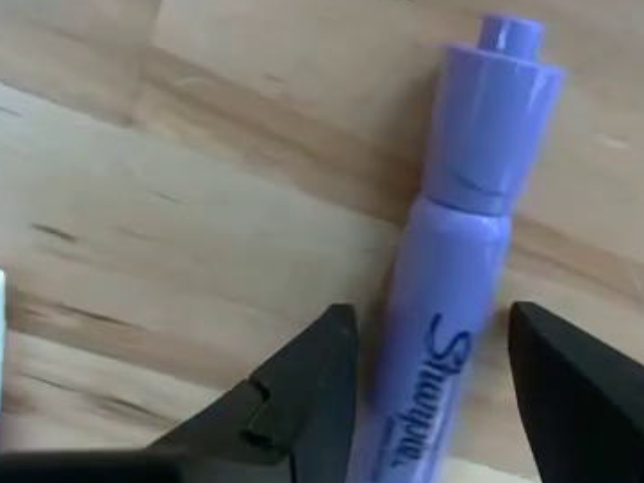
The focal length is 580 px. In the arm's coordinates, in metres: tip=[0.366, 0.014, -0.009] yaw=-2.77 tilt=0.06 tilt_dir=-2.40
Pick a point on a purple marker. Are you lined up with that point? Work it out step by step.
Purple marker: pixel (446, 298)
Spot straight below the gripper: (439, 325)
Gap right in the picture: about 0.000 m
Gap up in the picture: about 0.010 m
Picture right, in the arm's axes = (cos(yaw), sin(yaw)) = (cos(-2.77), sin(-2.77)) = (-0.932, -0.363)
Picture up, in the arm's axes = (-sin(yaw), cos(yaw)) = (0.363, -0.932)
Move = gap right * picture right + gap up * picture up = 0.000 * (-0.932, -0.363) + 0.010 * (0.363, -0.932) = (0.004, -0.009) m
Goal = tip + move = (0.366, 0.014) + (0.004, -0.009) = (0.370, 0.005) m
Length of the move = sqrt(0.004^2 + (-0.009)^2) = 0.010 m
Lined up (within 0.02 m)? 0.010 < 0.02, so yes
